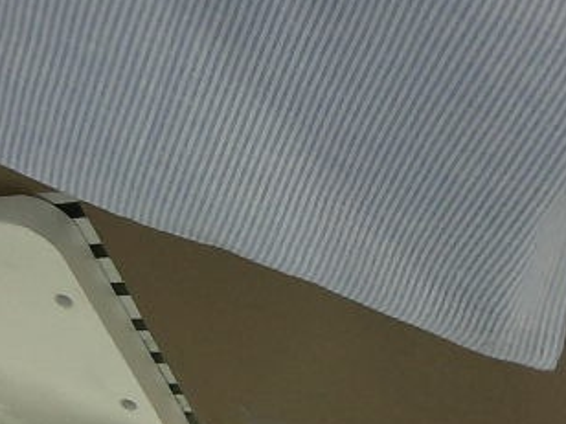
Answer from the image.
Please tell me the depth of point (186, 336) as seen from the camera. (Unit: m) 0.338 meters
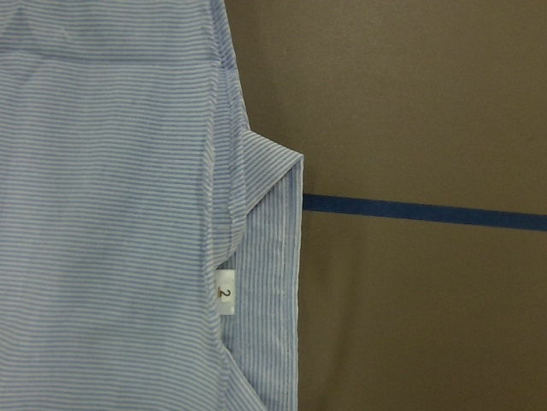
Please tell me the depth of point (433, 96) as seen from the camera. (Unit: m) 0.241 meters
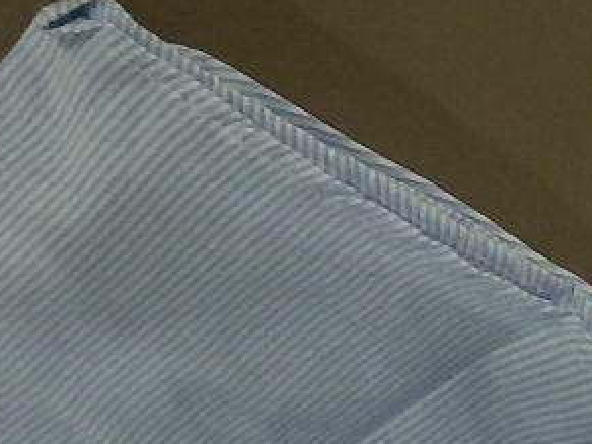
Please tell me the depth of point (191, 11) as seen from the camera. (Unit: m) 0.217 meters
